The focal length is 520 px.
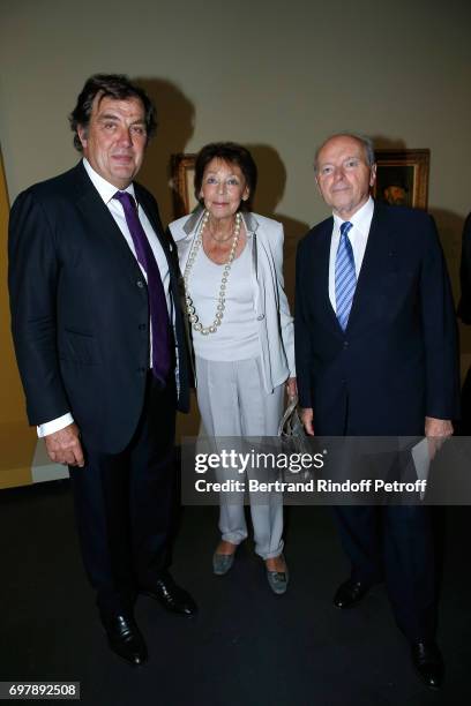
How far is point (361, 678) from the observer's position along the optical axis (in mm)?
2008

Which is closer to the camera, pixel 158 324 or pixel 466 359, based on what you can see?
pixel 158 324

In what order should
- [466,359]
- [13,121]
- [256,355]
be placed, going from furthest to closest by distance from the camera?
1. [466,359]
2. [13,121]
3. [256,355]

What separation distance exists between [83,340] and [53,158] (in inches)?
86.0

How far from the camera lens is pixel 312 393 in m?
2.18

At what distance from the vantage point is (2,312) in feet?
11.4

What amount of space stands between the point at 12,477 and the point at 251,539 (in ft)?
5.38

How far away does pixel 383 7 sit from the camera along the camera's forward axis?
11.7 ft

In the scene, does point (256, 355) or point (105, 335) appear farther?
point (256, 355)

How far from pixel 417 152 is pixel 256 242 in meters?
2.26

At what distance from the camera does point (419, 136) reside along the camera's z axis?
3814 millimetres

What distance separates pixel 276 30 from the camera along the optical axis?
11.4 ft

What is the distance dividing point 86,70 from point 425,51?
2362mm

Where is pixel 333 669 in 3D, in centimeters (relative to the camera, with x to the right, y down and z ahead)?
(39, 126, 205)

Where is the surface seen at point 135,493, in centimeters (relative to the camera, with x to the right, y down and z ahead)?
(-43, 61, 224)

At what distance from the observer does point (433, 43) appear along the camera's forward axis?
144 inches

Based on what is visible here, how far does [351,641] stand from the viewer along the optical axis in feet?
7.14

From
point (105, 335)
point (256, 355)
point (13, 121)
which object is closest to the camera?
point (105, 335)

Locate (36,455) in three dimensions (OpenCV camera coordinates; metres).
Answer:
(-1.37, 0.70, 3.55)

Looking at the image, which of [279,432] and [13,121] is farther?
[13,121]

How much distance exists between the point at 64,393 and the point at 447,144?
3443 millimetres

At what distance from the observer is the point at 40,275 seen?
1.71 m

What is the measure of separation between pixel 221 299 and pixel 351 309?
585 millimetres
